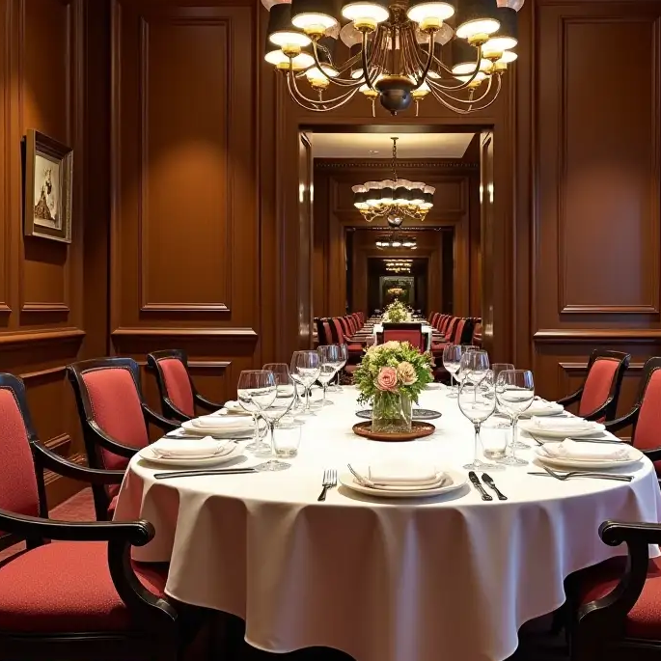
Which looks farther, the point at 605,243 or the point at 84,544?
the point at 605,243

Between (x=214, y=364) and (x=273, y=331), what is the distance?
0.45 metres

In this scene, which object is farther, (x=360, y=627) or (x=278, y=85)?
(x=278, y=85)

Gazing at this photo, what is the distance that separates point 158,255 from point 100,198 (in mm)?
535

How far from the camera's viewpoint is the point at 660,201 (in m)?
4.85

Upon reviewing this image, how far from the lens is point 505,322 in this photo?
4.99 m

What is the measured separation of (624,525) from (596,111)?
3.98 metres

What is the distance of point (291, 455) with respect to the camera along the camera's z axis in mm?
2068

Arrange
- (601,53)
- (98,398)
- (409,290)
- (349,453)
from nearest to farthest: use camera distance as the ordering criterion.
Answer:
(349,453)
(98,398)
(601,53)
(409,290)

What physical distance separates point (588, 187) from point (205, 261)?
261 centimetres

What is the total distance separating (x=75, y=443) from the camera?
4959 mm

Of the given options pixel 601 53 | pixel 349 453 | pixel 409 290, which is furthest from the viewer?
pixel 409 290

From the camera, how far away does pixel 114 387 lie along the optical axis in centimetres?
294

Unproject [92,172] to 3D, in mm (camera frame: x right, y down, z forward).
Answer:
(-1580, -1057, 5178)

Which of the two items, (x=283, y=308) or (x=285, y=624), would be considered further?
(x=283, y=308)

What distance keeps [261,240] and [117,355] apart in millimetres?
1247

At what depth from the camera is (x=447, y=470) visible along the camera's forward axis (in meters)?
1.88

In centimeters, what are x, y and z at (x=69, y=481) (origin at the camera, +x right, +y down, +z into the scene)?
(-158, 92, 479)

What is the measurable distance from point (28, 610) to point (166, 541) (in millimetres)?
324

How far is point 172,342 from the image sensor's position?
517 cm

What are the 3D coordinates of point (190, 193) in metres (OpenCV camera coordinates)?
(-0.93, -0.92, 5.15)

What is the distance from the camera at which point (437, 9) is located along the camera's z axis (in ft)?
8.94

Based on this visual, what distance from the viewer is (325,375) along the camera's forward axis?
9.62 feet
